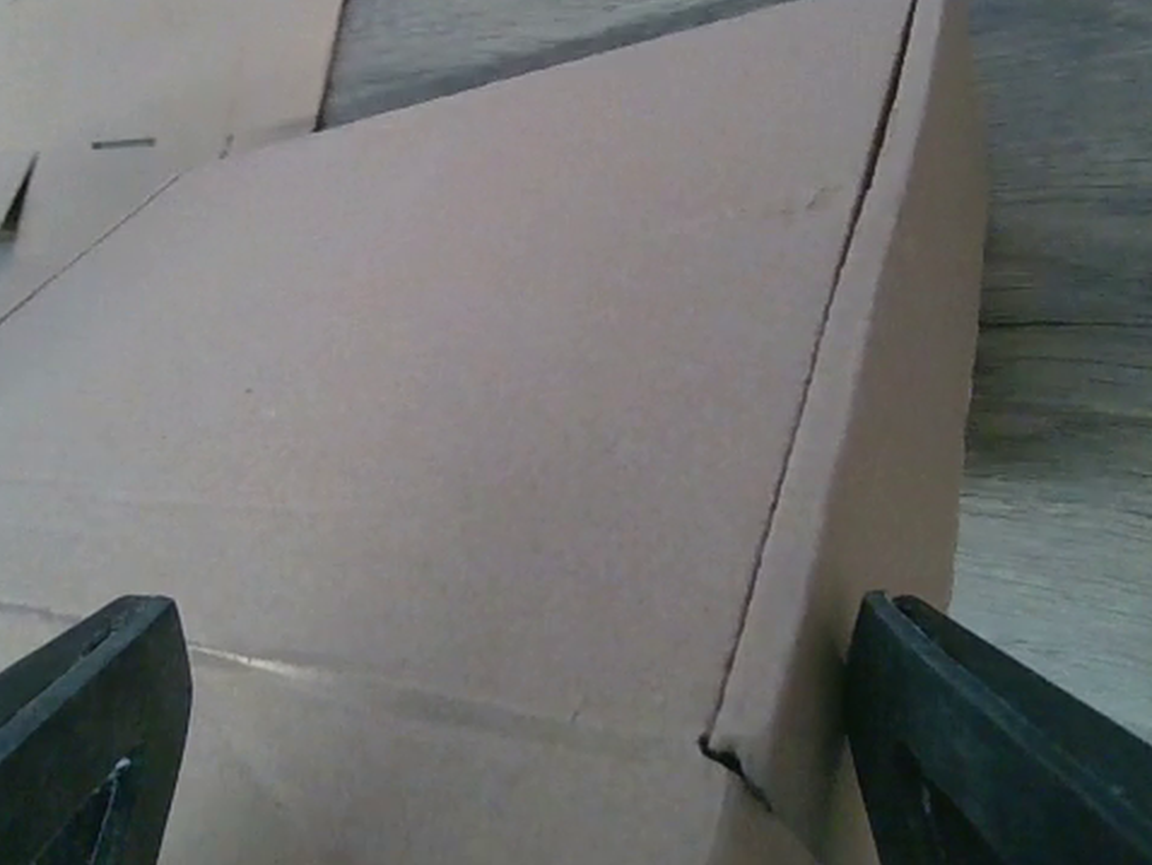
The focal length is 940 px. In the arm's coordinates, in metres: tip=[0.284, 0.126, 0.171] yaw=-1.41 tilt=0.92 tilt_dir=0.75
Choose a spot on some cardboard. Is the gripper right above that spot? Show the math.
Cardboard: at (519, 413)
Spot straight below the gripper: (534, 648)
Error right in the image ≈ -0.019 m
Error up in the image ≈ 0.029 m
Image right, in the arm's axes = (cos(yaw), sin(yaw)) = (cos(-1.41), sin(-1.41)) = (0.160, -0.987)
Image up, in the arm's axes = (-sin(yaw), cos(yaw)) = (0.987, 0.160)
Move = error right × image right + error up × image up = -0.019 × (0.160, -0.987) + 0.029 × (0.987, 0.160) = (0.026, 0.023) m
Goal = tip + move = (0.284, 0.126) + (0.026, 0.023) = (0.310, 0.149) m
Distance to move = √(0.026² + 0.023²) = 0.035 m
Lined up (within 0.02 m)? 0.035 ≥ 0.02, so no
